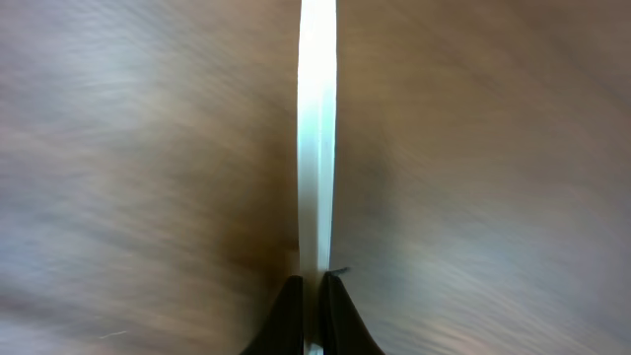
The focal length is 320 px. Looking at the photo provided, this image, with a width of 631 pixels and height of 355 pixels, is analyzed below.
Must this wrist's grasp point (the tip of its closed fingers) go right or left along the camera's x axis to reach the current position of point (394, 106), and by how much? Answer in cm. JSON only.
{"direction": "right", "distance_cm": 2.9}

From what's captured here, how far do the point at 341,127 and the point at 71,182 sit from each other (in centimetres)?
8.0

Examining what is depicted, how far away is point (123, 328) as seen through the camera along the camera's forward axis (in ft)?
0.314

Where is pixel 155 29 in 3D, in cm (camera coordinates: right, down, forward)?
(-4.4, -4.1, 8.7)

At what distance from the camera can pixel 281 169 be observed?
0.340 feet

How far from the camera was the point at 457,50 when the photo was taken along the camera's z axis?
0.385ft

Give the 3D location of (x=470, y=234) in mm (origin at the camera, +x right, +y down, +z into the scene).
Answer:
(64, 23, 132)

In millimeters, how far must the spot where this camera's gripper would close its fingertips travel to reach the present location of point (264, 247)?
22

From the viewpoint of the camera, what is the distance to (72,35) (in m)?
0.082

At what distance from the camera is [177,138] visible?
93mm

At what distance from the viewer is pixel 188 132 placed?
94 millimetres

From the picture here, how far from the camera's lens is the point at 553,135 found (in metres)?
0.138

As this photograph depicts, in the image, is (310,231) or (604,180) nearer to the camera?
(310,231)

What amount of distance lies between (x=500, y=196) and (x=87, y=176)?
0.148 meters

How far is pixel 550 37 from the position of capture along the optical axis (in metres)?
0.130

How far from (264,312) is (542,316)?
0.447 feet

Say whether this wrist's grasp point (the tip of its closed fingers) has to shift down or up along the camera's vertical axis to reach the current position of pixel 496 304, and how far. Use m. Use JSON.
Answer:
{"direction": "down", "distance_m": 0.023}

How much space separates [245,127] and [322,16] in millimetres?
42

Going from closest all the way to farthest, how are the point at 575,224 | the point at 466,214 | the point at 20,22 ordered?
the point at 20,22 < the point at 466,214 < the point at 575,224

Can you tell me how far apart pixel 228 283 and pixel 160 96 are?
0.200 feet

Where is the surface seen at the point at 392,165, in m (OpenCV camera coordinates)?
(0.028, -0.005, 0.116)

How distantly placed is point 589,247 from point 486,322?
0.068 m

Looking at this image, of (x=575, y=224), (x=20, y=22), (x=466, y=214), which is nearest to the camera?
(x=20, y=22)

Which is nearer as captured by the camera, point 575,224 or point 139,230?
point 139,230

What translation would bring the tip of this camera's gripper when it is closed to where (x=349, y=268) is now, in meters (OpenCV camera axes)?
(0.013, -0.001, 0.021)

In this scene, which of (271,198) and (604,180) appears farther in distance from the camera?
(604,180)

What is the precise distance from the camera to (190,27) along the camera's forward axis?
90 mm
